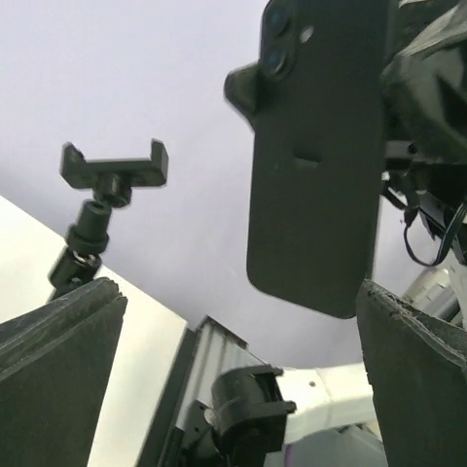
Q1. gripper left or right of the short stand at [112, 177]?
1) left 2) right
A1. 2) right

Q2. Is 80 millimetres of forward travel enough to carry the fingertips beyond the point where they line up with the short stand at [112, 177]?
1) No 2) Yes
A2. 1) No

